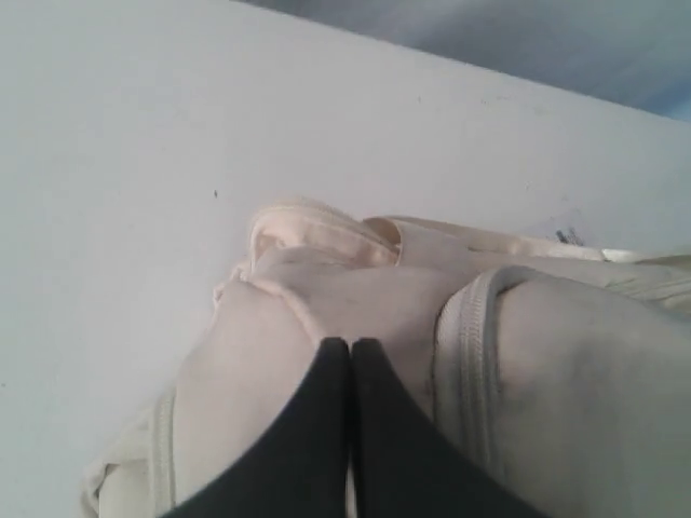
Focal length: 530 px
Input: Compute the depth of the surface at [133, 276] in camera coordinates. Tell me briefly.
Output: Estimated at 32.4 cm.
Input: I'd like the distance from the camera to the surface at [394, 138]. Tell me briefly.
Output: It's roughly 45.2 cm from the lens.
Input: I'd like the distance from the camera to the surface at [147, 137]. Tell me briefly.
Output: Approximately 36.0 cm.
Input: Work out how far the surface at [316, 168] is from the camera's viewpoint. Tell me briefly.
Output: Its depth is about 40.7 cm.
Input: What margin of depth does the surface at [648, 117] have over the surface at [160, 298]? Tell me briefly.
Output: It's 31.4 cm deeper.
Input: the camera and the surface at [84, 84] more than 20 cm apart? Yes or no?
Output: yes
